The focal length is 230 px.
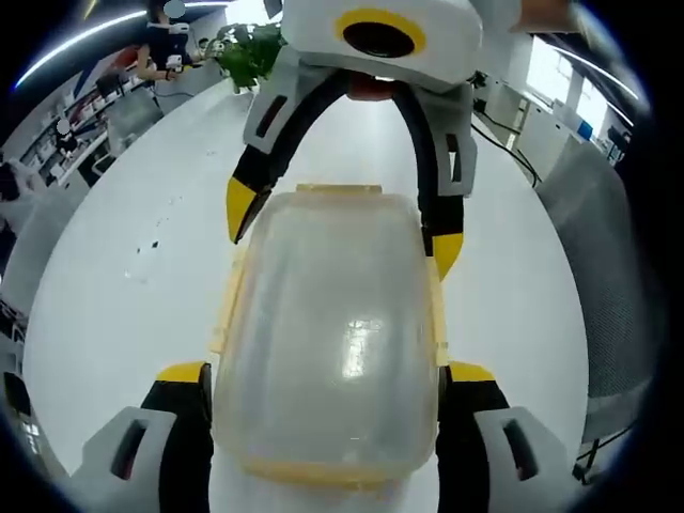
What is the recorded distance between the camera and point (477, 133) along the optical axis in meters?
0.387

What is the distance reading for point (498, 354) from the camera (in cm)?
15.1

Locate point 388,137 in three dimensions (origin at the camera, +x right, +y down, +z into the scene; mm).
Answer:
(89, -209, 341)

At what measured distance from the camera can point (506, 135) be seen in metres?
2.153

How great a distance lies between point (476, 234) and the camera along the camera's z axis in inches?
8.81

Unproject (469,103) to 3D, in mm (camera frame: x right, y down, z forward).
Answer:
(68, -80, 80)

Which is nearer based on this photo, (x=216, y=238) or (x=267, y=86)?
(x=267, y=86)

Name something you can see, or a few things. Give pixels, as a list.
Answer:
- yellow latch [228, 305]
- green plant [248, 53]
- clear plastic container [326, 342]
- grey chair [615, 289]
- white table [128, 310]

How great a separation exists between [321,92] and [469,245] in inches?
8.13

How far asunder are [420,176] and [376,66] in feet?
0.221

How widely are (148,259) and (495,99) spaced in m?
4.196

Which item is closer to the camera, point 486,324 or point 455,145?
point 455,145

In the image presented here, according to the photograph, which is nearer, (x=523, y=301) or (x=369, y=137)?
(x=523, y=301)

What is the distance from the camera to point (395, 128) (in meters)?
0.362

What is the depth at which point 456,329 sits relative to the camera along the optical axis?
16.8 cm

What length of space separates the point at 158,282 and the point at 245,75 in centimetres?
57.4

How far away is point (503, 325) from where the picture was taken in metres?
0.165

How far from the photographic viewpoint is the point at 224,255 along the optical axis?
21.7 cm
